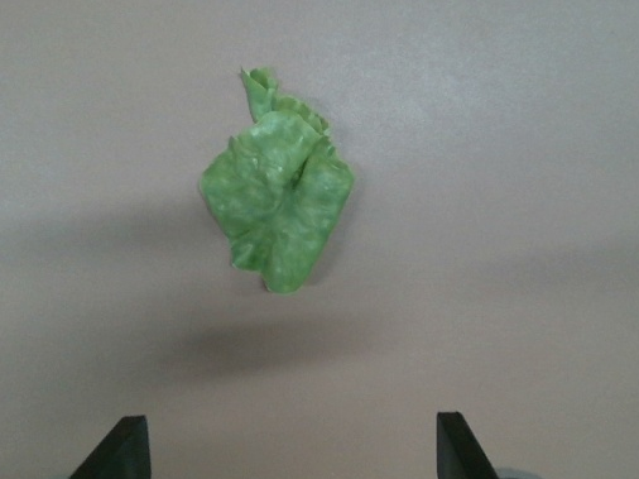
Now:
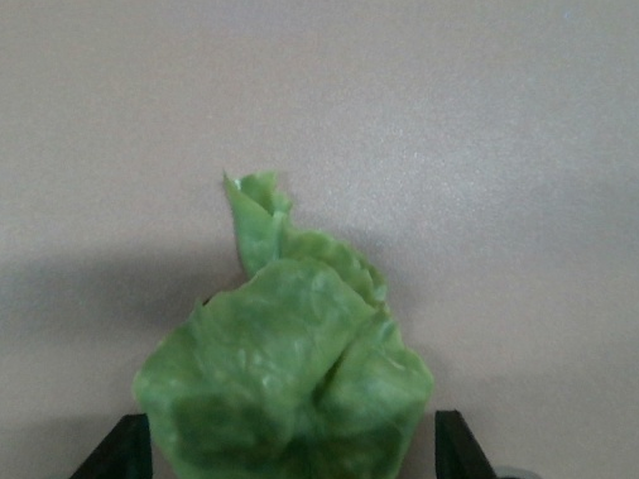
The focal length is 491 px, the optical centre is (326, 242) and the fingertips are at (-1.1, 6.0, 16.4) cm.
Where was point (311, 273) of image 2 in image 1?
[288, 117]
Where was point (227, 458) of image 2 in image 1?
[250, 217]
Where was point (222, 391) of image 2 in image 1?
[246, 182]
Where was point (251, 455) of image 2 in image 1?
[262, 214]
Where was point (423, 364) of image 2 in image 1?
[349, 168]
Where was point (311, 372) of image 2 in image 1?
[290, 168]
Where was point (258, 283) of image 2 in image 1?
[261, 124]
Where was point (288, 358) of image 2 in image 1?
[278, 160]
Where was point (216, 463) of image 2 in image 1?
[244, 220]
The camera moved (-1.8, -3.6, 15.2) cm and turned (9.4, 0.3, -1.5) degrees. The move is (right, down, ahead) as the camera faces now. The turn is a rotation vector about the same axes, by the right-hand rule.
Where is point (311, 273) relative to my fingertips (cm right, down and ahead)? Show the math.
Match in image 1: (288, 117)
Lens distortion: small
With the camera's turn undone = (288, 117) rotated by (-9.4, -0.3, 1.5) degrees = (289, 199)
Parallax in y = 199 − 273 = -74 px
Pixels from centre = 199 − 242 = -43 px
Depth = (focal length × move down − pixels from centre × move ahead) / parallax = (491 × (-3.6) − (-43) × 15.2) / (-74) = (-1767.6 − (-653.6)) / (-74) = -1114 / (-74) = 15.1 cm
Right of the camera = (x − centre x) × depth / focal length = (311 − 326) × 15.1 / 491 = -0.5 cm
Down from the camera = (y − centre y) × depth / focal length = (273 − 242) × 15.1 / 491 = 1.0 cm
Offset = (right, down, depth) − fingertips = (-0.5, 1.0, 15.1) − (-1.1, 6.0, 16.4) = (0.6, -5.0, -1.3) cm
Between the fingers? no
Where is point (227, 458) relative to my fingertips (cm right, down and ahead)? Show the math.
Match in image 1: (250, 217)
Lens distortion: small
With the camera's turn undone = (250, 217) rotated by (-9.4, -0.3, 1.5) degrees = (247, 296)
Parallax in y = 296 − 458 = -162 px
Pixels from centre = 296 − 242 = 54 px
Depth = (focal length × move down − pixels from centre × move ahead) / parallax = (491 × (-3.6) − 54 × 15.2) / (-162) = (-1767.6 − 820.8) / (-162) = -2588.4 / (-162) = 16.0 cm
Right of the camera = (x − centre x) × depth / focal length = (227 − 326) × 16.0 / 491 = -3.2 cm
Down from the camera = (y − centre y) × depth / focal length = (458 − 242) × 16.0 / 491 = 7.0 cm
Offset = (right, down, depth) − fingertips = (-3.2, 7.0, 16.0) − (-1.1, 6.0, 16.4) = (-2.1, 1.0, -0.4) cm
Between the fingers? maybe
